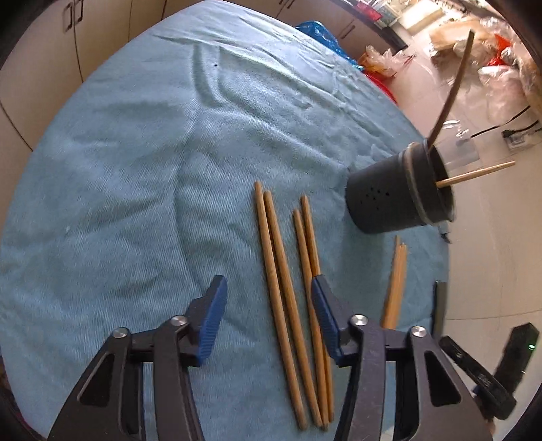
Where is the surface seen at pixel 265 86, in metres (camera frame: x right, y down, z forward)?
(-0.004, -0.155, 0.195)

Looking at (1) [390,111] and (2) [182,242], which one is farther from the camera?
(1) [390,111]

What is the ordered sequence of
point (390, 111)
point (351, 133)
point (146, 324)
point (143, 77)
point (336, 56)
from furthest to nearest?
point (390, 111), point (336, 56), point (351, 133), point (143, 77), point (146, 324)

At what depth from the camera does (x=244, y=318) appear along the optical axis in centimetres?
13.8

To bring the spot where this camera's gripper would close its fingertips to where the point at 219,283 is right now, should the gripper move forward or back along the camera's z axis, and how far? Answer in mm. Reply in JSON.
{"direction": "back", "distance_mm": 21}

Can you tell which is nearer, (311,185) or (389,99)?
(311,185)

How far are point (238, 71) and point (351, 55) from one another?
49.36 inches

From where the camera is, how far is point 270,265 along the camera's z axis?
151 mm

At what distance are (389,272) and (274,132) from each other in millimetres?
210

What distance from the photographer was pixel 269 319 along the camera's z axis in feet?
0.478

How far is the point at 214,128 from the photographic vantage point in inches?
6.17

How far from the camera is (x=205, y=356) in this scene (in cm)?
6.9

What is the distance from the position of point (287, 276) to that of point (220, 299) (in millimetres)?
64

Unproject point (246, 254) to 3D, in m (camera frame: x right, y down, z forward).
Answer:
(-0.016, 0.020, 0.149)

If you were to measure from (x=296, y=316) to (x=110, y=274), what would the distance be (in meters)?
0.138

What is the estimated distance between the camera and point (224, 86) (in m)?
0.170

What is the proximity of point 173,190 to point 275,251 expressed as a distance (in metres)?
0.088

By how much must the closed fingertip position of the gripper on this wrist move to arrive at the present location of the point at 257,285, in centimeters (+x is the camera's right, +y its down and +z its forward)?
(-0.9, 0.8, 1.7)

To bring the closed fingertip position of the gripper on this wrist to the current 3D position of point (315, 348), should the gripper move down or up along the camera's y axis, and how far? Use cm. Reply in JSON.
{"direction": "down", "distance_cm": 7.1}

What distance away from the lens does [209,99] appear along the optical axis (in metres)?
0.160

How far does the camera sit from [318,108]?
0.226m

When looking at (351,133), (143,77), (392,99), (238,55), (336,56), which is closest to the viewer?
(143,77)

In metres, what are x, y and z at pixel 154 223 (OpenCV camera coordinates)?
(-0.076, -0.002, 0.123)

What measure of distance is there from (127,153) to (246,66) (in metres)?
0.169

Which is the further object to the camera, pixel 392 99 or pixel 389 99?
pixel 392 99

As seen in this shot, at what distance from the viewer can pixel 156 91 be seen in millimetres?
137

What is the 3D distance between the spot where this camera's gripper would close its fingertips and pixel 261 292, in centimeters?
2.3
